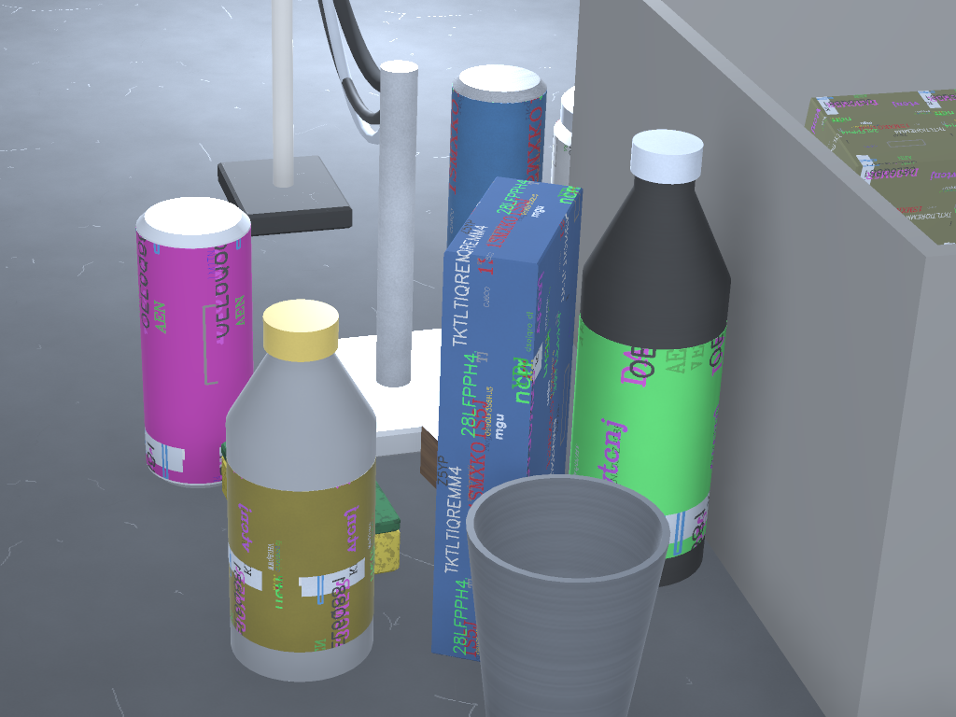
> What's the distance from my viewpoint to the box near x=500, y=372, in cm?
80.1 cm
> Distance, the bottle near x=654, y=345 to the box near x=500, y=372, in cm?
9.3 cm
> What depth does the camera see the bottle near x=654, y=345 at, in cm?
86.6 cm
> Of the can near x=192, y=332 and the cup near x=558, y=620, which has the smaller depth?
The cup
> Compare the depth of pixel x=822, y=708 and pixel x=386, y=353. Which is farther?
Pixel x=386, y=353
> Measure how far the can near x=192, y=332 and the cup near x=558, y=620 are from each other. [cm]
26.8 cm
